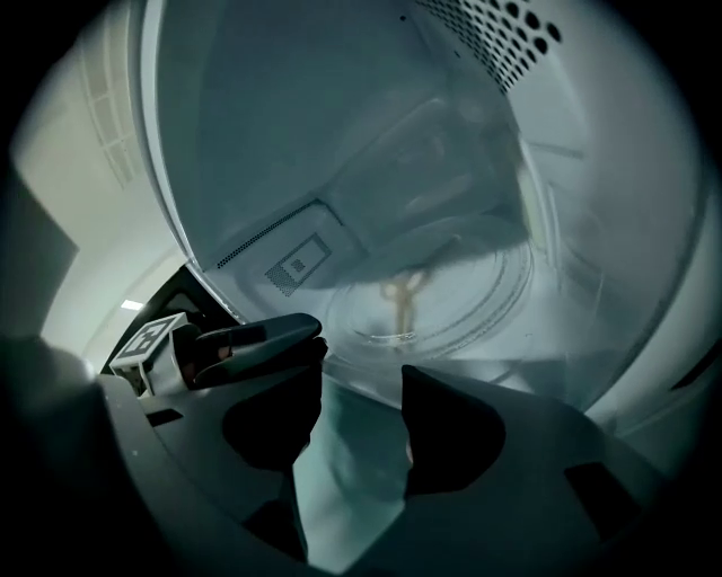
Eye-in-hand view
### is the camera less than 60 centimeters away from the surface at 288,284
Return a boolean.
true

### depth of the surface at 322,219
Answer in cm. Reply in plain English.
33.4 centimeters.

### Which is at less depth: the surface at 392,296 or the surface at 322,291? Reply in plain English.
The surface at 392,296 is in front.

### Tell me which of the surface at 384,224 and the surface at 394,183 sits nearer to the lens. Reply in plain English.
The surface at 394,183, I think.

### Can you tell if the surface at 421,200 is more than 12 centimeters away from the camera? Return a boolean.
true

